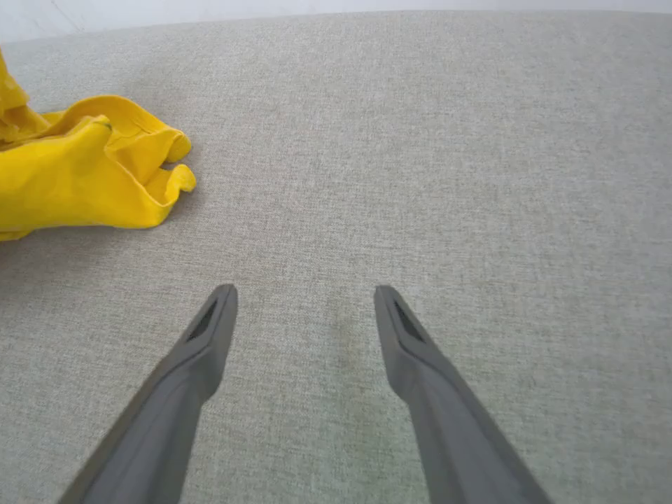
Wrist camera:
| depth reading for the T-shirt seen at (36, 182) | 141 mm |
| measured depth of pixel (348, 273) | 164 mm |
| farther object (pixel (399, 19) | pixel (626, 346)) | Pixel (399, 19) |
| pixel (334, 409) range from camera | 133 mm |
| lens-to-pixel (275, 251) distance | 171 mm |
